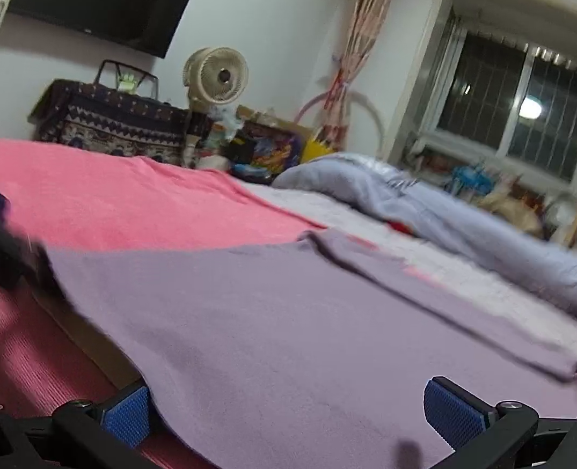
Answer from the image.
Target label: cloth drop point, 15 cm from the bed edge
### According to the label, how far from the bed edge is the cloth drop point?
15 cm

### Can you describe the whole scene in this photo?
A gripper is at a bed covered with pink and pale fabric, with a greyish-purple cloth spread across the front. Behind it are a fan, a cluttered surface, a tied curtain and a window. A dark screen is mounted on the wall at the upper left.

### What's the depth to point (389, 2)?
8.3 ft

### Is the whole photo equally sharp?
No, parts of it are blurred, including the dark shape at the left edge.

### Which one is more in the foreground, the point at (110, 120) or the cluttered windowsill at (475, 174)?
the point at (110, 120)

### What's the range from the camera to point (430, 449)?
0.5 ft

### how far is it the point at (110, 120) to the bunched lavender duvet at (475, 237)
4.4 ft

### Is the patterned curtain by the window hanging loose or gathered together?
Gathered together

